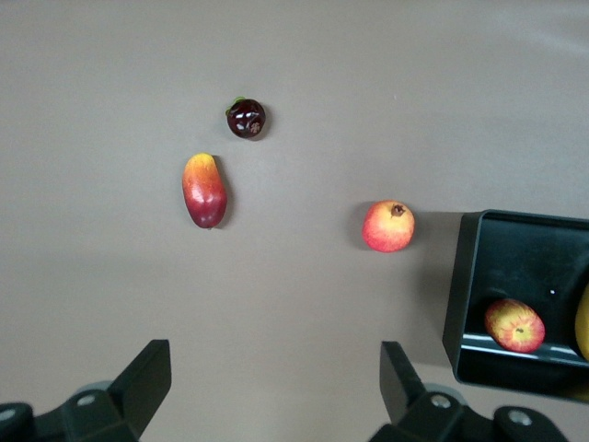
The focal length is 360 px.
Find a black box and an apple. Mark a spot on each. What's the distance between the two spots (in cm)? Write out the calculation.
Black box: at (528, 258), depth ≈ 55.3 cm
Apple: at (389, 221), depth ≈ 50.7 cm
Offset across the image ≈ 23.7 cm
Depth offset = 55.3 − 50.7 = 4.6 cm
Straight-line distance = √(offset across the image² + depth offset²) = √(23.7² + 4.6²) = 24.1 cm
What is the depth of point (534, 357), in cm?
56.4
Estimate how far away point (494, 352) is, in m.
0.57
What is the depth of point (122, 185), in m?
0.64
